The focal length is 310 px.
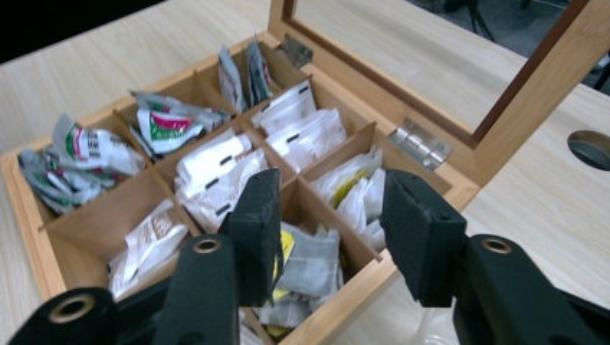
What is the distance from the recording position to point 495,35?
1.458 metres

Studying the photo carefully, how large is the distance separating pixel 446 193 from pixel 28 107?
44.2cm

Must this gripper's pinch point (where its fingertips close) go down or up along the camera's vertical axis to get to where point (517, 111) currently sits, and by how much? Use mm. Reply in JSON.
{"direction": "up", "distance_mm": 39}

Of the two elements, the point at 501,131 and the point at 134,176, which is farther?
the point at 134,176

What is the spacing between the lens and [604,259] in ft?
0.778

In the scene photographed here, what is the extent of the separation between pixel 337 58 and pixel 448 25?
0.881ft

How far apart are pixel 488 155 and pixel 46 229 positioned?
26.5 centimetres

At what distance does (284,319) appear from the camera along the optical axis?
0.180 m

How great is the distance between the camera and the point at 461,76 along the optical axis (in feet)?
1.180

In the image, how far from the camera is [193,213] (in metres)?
0.194

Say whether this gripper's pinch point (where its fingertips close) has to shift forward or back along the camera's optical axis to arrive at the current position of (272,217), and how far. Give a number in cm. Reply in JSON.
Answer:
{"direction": "back", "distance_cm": 3.3}

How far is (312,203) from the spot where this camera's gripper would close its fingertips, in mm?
87

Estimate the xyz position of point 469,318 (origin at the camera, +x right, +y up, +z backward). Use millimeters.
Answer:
(35, -31, -65)

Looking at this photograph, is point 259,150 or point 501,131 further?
point 259,150

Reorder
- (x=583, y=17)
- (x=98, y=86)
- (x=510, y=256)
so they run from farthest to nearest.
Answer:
1. (x=98, y=86)
2. (x=583, y=17)
3. (x=510, y=256)

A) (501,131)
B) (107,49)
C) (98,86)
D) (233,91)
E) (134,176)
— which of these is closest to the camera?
(501,131)

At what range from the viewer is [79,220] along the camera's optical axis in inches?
7.69

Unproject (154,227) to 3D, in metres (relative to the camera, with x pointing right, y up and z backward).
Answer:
(-0.099, -0.037, -0.206)

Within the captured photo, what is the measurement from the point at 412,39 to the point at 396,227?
0.384 metres

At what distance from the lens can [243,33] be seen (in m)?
0.420

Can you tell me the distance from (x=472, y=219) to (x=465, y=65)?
208 mm

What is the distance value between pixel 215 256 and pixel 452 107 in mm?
332

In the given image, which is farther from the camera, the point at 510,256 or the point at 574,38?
the point at 574,38

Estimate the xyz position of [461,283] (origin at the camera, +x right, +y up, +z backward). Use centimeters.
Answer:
(3.5, -2.5, -7.0)

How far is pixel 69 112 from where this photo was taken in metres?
0.346

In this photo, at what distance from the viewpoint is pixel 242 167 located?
0.711 ft

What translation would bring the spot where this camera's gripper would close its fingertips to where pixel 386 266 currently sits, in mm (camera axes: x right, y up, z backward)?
(34, -43, -51)
